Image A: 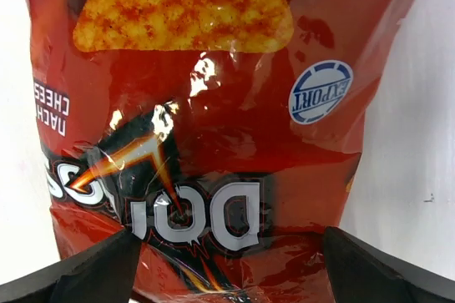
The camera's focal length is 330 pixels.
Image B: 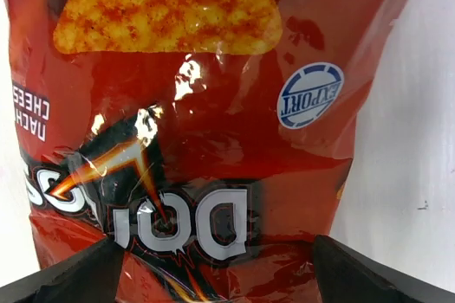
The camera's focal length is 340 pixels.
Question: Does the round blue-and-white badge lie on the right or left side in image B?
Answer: Right.

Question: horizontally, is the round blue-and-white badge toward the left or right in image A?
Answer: Right.

